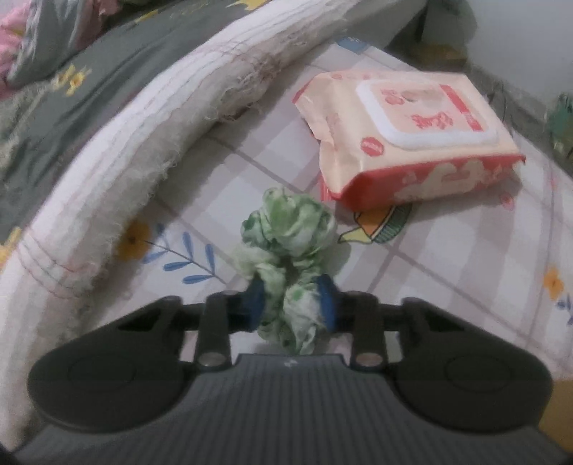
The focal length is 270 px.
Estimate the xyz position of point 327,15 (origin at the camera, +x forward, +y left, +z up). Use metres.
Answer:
(0.281, -0.049, 0.277)

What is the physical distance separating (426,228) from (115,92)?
0.32 m

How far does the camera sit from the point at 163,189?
8.07 inches

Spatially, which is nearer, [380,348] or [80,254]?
[380,348]

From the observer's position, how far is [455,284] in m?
0.17

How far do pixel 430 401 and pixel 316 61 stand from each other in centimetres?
32.6

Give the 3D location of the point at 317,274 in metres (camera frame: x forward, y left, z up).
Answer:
(0.137, -0.014, -0.028)

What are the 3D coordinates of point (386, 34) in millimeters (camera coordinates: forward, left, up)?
(569, -262, 512)

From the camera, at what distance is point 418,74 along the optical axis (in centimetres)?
19.7

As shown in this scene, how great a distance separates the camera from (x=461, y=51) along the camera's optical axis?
3.509 ft

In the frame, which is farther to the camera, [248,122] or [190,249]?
[248,122]

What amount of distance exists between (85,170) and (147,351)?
173 millimetres

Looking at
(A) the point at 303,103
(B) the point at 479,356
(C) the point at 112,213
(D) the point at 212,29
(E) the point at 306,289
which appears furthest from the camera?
(D) the point at 212,29

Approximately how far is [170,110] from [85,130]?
10.3 centimetres

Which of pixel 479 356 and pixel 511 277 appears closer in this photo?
pixel 479 356

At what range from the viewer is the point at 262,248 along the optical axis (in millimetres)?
140

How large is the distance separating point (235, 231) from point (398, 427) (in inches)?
6.74

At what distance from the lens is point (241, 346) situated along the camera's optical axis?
15.4cm

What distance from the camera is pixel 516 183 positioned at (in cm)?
20.1

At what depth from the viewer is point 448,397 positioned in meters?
0.04

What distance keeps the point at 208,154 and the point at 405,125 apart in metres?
0.16

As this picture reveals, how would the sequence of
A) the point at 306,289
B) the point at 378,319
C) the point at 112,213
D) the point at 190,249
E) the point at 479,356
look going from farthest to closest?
the point at 190,249 → the point at 112,213 → the point at 306,289 → the point at 378,319 → the point at 479,356

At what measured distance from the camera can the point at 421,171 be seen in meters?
0.16
